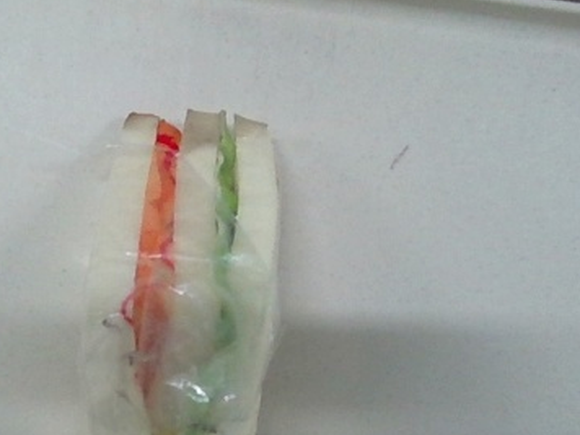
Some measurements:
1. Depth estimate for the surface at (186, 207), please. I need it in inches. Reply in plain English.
Its depth is about 5.8 in.
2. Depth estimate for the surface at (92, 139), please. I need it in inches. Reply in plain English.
Its depth is about 8.3 in.
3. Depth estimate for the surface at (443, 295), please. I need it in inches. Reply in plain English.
Its depth is about 9.2 in.
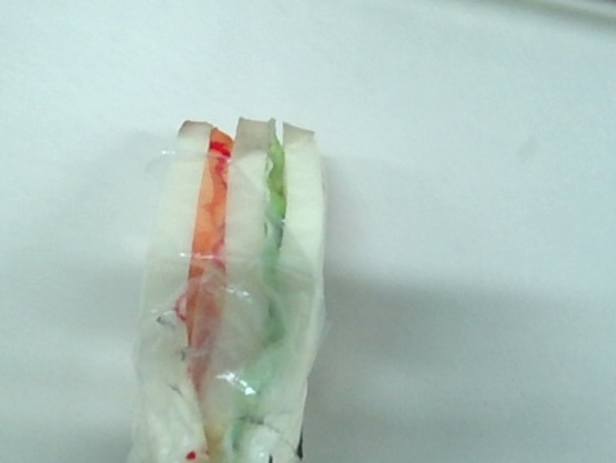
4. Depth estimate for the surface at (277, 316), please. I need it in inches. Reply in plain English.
Its depth is about 5.3 in.
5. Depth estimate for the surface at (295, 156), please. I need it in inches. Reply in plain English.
Its depth is about 6.6 in.
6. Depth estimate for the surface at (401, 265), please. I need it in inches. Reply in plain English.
Its depth is about 9.9 in.
